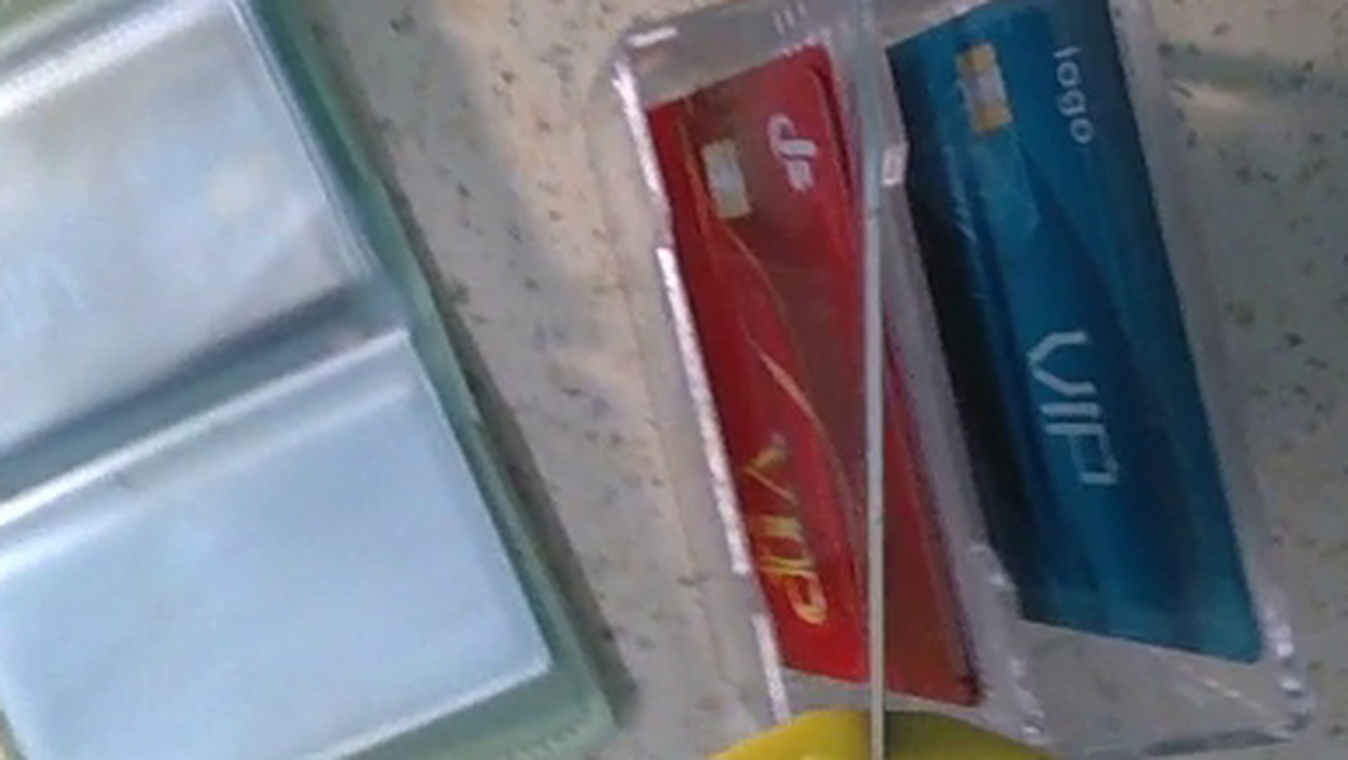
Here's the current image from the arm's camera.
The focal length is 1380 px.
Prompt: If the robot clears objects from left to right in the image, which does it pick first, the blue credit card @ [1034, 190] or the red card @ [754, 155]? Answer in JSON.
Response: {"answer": "the red card"}

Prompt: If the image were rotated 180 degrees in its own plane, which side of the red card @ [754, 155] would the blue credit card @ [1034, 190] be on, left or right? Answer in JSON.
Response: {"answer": "left"}

